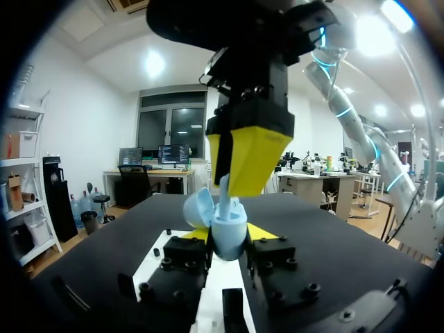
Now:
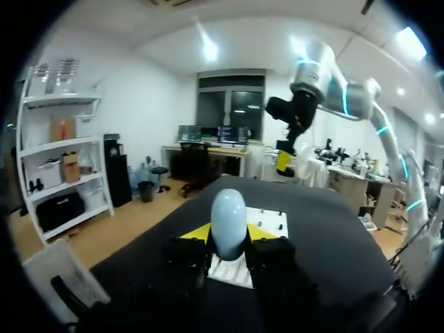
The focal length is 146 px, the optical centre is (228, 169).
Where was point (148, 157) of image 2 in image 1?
[89, 184]
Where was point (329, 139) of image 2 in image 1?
hidden
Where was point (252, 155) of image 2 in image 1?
[195, 173]
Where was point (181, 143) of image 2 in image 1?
[121, 168]
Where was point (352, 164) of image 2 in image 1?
[303, 167]
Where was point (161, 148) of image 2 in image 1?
[103, 173]
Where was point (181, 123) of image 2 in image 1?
[122, 146]
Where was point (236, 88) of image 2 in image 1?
[177, 106]
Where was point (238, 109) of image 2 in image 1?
[180, 130]
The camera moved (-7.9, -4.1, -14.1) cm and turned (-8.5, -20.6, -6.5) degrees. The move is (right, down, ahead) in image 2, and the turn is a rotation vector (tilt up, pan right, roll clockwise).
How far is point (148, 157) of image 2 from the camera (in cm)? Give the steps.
Same point in image 1: (89, 184)
Lens distortion: too large to triangulate
Depth by eye ≈ 220.3 cm
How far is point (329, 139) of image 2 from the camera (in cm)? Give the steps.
Same point in image 1: hidden, so can't triangulate
Depth by eye ≈ 168.3 cm
